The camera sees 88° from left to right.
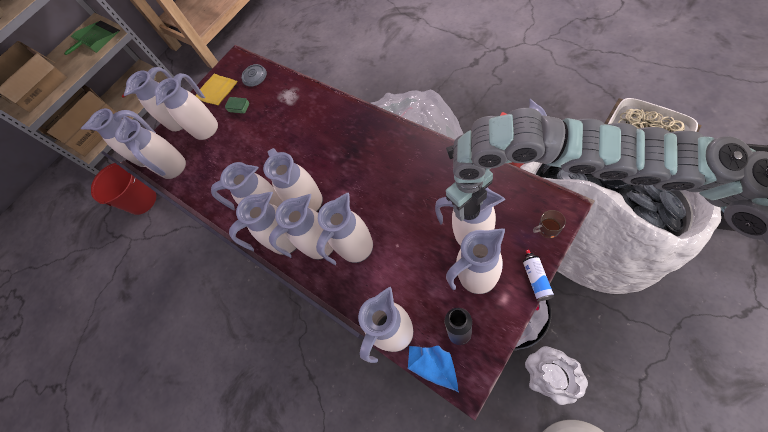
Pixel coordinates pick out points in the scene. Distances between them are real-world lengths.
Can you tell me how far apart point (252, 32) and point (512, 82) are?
2.07 m

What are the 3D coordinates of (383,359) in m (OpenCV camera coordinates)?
(-0.002, 0.707, 1.969)

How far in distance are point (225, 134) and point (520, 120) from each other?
147.8 cm

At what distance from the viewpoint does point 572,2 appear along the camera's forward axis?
8.817ft

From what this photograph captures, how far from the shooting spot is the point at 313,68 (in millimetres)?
2888

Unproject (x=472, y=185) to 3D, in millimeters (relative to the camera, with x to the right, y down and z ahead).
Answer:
(198, -68, 894)

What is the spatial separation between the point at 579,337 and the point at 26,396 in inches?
117.10

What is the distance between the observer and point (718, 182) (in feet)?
2.50

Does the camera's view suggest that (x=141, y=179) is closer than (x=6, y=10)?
Yes

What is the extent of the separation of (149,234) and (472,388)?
225.1 cm

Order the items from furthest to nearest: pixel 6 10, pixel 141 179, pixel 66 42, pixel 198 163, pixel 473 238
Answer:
pixel 66 42, pixel 6 10, pixel 198 163, pixel 141 179, pixel 473 238

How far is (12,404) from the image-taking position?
7.355 ft

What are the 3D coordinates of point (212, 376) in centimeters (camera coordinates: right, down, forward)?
(-89.9, 84.1, 209.4)

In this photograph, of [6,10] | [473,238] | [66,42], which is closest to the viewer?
[473,238]

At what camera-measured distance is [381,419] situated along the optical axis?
1.86m

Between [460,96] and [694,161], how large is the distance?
6.264ft

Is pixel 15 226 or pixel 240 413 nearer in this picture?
pixel 240 413

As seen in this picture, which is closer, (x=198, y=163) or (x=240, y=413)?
(x=198, y=163)

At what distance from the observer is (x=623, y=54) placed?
96.09 inches

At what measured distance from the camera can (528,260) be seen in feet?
4.24

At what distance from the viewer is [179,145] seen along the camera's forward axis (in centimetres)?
185.7

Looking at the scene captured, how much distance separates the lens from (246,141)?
5.874ft

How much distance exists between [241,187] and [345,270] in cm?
46.2
